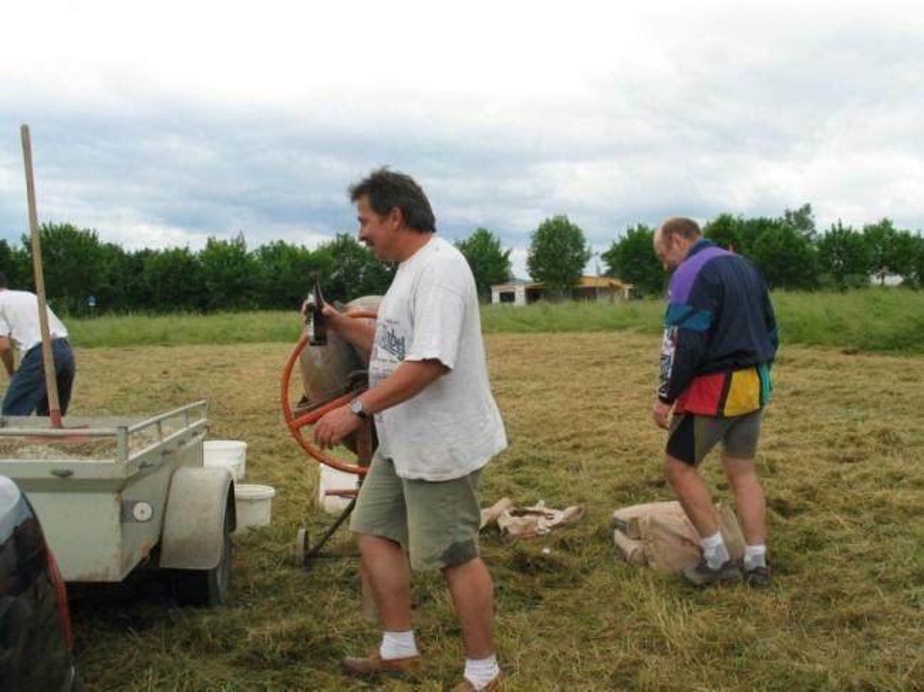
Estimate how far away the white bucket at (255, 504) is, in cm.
541.8
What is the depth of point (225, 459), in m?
6.238
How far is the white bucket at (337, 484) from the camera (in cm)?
582.8
